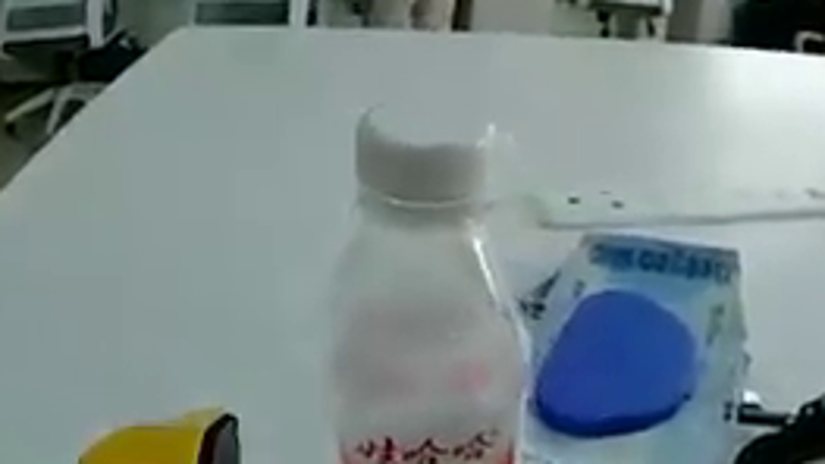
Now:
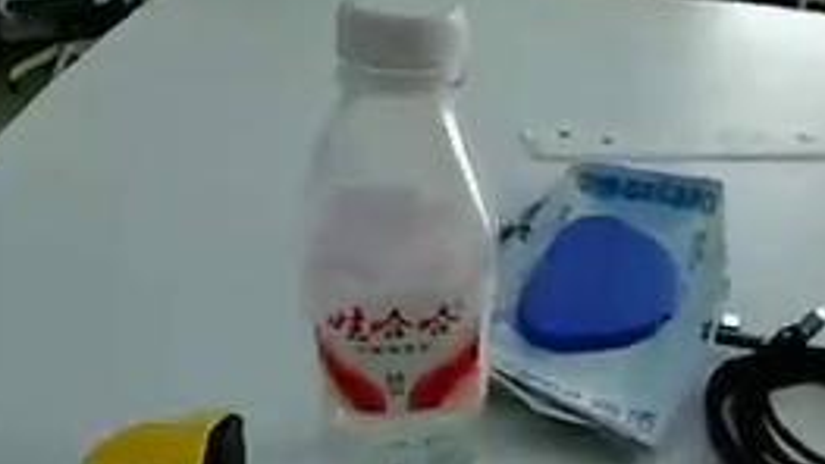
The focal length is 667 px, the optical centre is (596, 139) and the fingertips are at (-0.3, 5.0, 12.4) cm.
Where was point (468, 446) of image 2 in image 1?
out of view
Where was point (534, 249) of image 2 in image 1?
[550, 328]
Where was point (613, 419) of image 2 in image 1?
out of view
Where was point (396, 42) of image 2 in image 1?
[421, 174]
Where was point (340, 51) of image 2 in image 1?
[361, 177]
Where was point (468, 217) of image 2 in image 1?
[499, 333]
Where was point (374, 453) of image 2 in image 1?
out of view
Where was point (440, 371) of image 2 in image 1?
out of view
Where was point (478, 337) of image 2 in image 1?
[513, 455]
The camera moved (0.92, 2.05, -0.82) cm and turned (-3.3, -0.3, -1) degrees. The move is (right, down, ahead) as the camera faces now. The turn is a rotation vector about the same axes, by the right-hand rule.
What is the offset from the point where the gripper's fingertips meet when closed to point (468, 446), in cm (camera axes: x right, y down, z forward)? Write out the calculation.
Same point in image 1: out of view, so can't triangulate
Depth by eye ~ 19.6 cm
Right of the camera ~ -4.1 cm
Down from the camera ~ 9.9 cm
From the fingertips = (right, down, depth) - fingertips = (-4.1, 9.9, 19.6) - (-0.3, 5.0, 12.4) = (-3.8, 4.9, 7.2) cm
If I closed now, would that point be between the fingertips? no
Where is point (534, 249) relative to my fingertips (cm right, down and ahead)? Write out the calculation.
Same point in image 1: (550, 328)
Lens distortion: too large to triangulate
Depth by eye ~ 35.7 cm
Right of the camera = (x - centre x) * depth / focal length = (534 - 596) * 35.7 / 667 = -3.3 cm
Down from the camera = (y - centre y) * depth / focal length = (249 - 139) * 35.7 / 667 = 5.9 cm
From the fingertips = (right, down, depth) - fingertips = (-3.3, 5.9, 35.7) - (-0.3, 5.0, 12.4) = (-3.0, 0.9, 23.3) cm
If I closed now, would that point be between the fingertips? no
